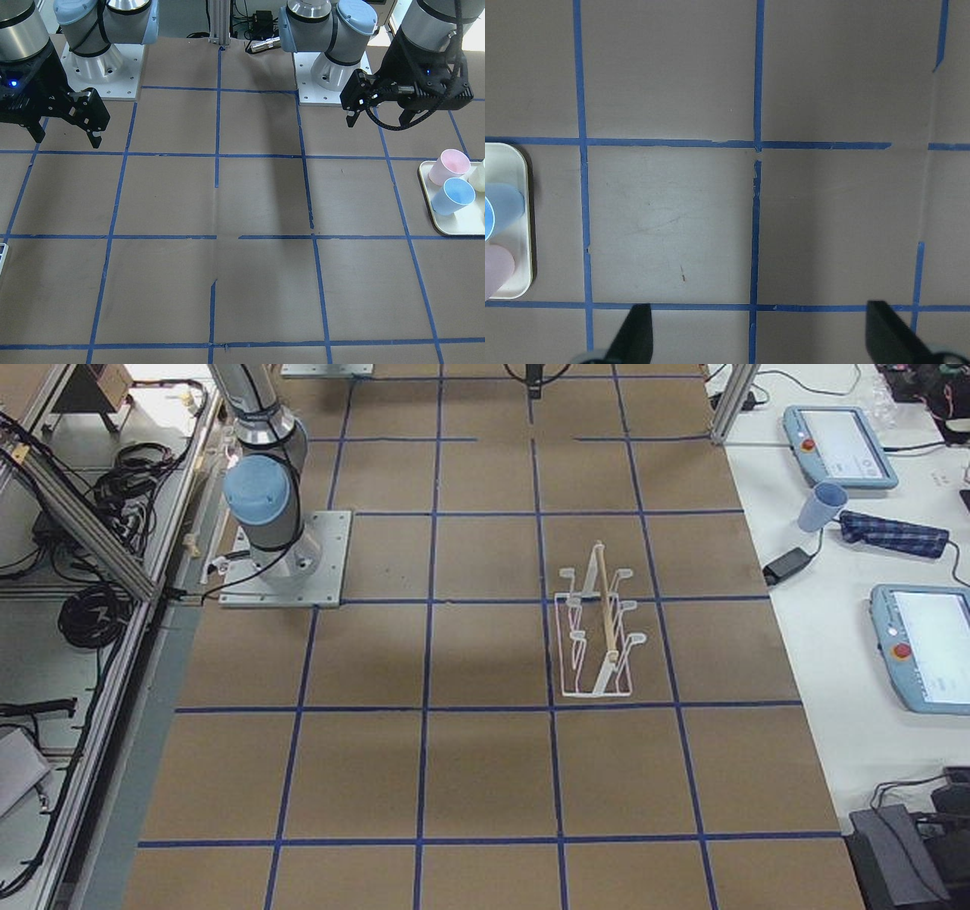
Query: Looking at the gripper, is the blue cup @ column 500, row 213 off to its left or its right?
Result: left
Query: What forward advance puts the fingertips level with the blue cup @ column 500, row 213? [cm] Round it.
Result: 27
